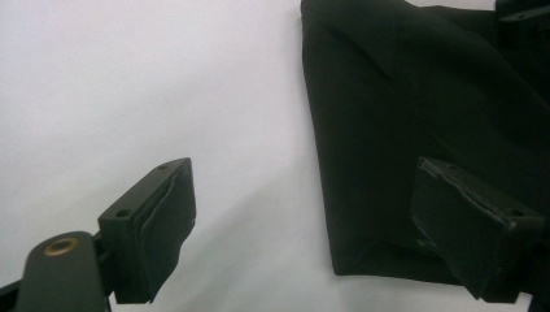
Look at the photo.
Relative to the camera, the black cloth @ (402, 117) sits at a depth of 19 cm.
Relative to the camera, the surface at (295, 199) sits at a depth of 15 cm.
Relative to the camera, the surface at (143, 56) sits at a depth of 18 cm.
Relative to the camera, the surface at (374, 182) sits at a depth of 16 cm.
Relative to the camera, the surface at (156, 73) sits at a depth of 17 cm.
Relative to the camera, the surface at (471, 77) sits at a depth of 21 cm.
